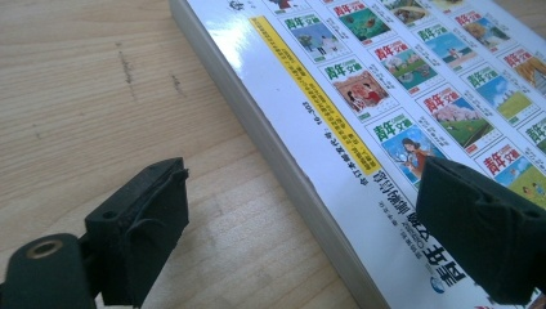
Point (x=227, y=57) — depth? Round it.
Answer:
I'd say 12 centimeters.
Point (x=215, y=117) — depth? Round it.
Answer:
I'd say 14 centimeters.
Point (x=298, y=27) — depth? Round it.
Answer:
I'd say 14 centimeters.
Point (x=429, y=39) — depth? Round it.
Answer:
I'd say 16 centimeters.
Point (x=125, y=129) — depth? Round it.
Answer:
I'd say 13 centimeters.
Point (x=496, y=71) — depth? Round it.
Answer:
I'd say 15 centimeters.
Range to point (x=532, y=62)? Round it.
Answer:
Roughly 16 centimeters.
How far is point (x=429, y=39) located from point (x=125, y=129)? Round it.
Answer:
Roughly 17 centimeters.
